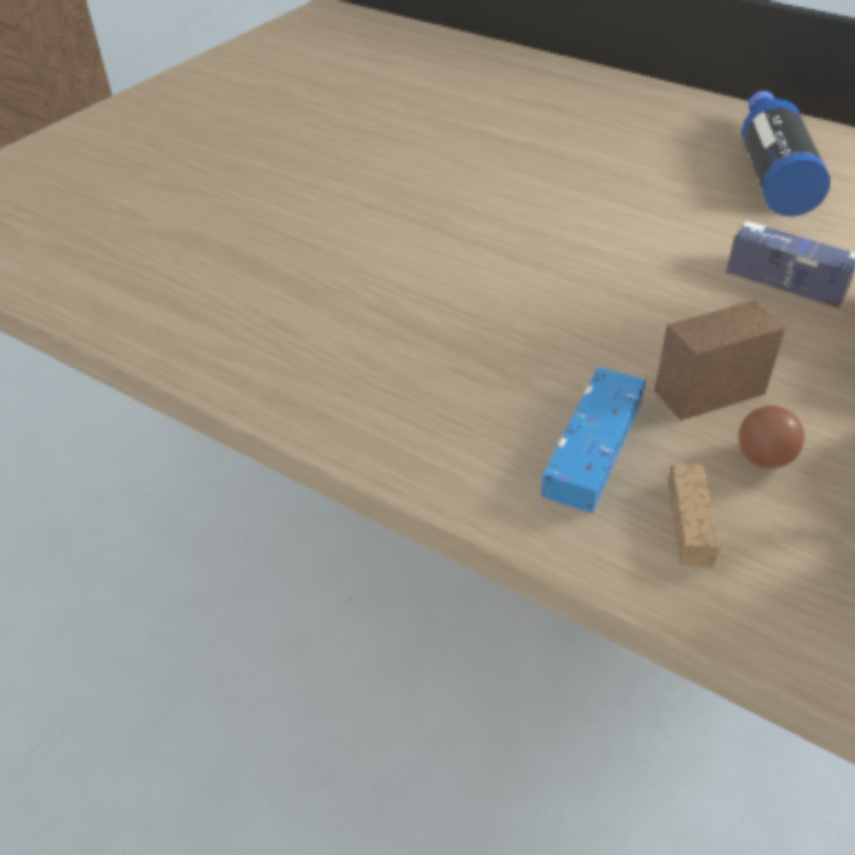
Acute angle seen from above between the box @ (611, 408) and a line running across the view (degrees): 65
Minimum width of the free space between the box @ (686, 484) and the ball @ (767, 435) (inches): 1.5
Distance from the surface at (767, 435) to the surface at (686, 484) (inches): 2.8
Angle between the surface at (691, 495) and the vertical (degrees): 89
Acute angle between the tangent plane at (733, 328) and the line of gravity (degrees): 89
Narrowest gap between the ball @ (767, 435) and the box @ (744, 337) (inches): 1.5
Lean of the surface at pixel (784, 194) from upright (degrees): 0
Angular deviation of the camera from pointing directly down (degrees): 46
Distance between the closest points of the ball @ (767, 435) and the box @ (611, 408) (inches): 3.1
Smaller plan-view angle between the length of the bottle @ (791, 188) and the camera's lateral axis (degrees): 86
